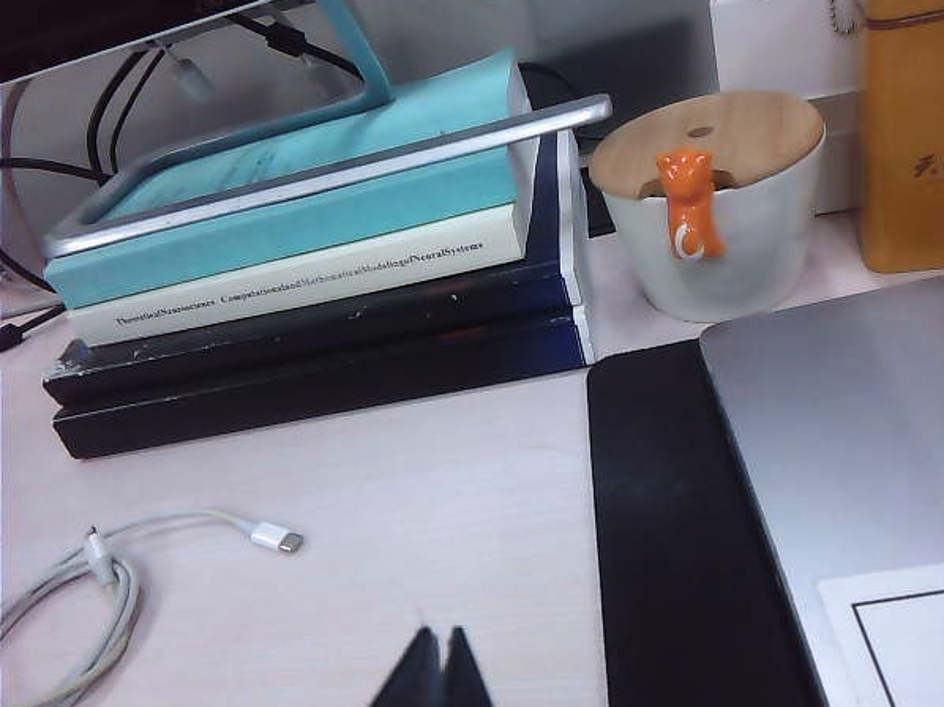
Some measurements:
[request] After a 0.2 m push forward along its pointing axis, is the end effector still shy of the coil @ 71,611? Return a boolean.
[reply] false
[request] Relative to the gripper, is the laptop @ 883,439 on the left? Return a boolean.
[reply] false
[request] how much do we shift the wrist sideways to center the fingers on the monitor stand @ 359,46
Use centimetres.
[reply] 8.9 cm left
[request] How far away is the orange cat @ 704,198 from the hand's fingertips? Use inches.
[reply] 9.2 in
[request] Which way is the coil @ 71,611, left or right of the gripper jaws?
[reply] left
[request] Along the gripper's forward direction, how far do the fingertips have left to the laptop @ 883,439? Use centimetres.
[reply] 12.6 cm
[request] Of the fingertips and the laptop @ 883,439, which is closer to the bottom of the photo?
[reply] the fingertips
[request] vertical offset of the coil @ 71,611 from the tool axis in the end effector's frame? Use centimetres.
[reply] 16.7 cm down
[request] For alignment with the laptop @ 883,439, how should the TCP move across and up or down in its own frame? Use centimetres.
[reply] 12.6 cm right and 6.4 cm down
